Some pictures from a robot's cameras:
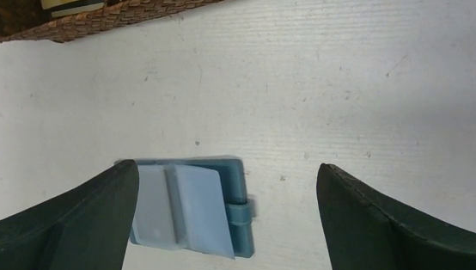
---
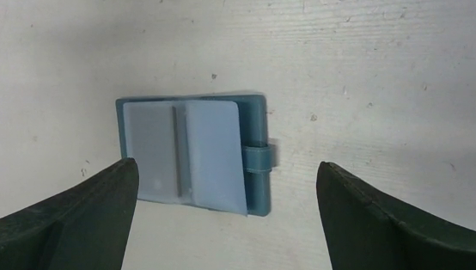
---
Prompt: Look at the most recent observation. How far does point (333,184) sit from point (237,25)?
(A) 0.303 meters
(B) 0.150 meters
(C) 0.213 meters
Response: (C) 0.213 meters

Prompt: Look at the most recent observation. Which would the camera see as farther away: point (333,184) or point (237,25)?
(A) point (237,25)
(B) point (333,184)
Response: (A) point (237,25)

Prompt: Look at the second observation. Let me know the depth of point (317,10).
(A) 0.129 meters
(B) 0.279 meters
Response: (B) 0.279 meters

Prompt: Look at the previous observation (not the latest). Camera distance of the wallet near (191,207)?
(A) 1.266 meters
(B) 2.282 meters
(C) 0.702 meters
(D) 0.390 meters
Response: (D) 0.390 meters

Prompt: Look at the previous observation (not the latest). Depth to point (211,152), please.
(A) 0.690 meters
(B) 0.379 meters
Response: (B) 0.379 meters

